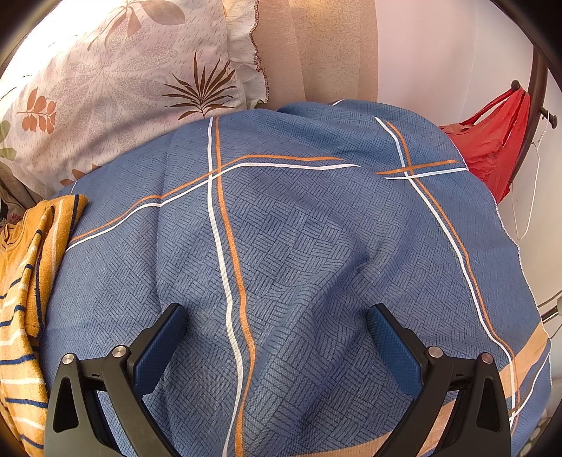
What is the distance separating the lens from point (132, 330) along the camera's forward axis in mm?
101

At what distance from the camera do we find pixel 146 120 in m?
0.206

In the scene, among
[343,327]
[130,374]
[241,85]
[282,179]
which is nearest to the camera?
[130,374]

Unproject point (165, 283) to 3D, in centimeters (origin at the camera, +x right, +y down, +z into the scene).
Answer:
(-6.8, 2.5, 11.6)

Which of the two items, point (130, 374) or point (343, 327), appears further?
point (343, 327)

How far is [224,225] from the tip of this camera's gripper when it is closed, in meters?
0.057

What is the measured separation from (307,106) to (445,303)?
25.8 centimetres

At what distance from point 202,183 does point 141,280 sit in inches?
3.33

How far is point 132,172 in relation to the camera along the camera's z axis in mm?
190

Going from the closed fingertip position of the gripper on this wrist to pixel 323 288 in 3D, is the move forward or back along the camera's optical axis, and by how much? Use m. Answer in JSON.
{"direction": "back", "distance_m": 0.031}

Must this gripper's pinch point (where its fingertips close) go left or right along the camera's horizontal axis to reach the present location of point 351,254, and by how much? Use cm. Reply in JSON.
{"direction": "right", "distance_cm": 3.9}

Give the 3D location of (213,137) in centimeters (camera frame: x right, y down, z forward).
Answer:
(-6.5, -10.5, 19.3)

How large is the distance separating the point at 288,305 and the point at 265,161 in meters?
0.114

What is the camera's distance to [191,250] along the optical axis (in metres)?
0.125

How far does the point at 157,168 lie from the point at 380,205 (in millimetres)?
207

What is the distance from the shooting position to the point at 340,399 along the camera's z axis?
79 millimetres

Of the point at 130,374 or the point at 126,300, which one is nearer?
the point at 130,374

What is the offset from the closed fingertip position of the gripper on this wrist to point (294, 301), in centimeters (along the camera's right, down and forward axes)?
(0.7, -0.9, -3.1)

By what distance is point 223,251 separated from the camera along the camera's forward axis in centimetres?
12.2

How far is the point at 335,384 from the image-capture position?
8.4 cm

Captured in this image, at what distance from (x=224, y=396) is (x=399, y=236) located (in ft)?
0.483

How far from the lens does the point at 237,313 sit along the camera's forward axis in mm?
103

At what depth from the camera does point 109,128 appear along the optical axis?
0.183 metres

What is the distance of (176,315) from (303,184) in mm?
119

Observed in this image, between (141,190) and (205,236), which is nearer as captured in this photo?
(205,236)

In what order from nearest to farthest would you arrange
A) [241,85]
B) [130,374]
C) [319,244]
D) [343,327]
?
[130,374] → [343,327] → [319,244] → [241,85]

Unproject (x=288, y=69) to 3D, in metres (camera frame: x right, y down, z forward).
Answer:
(0.014, -0.242, 0.233)
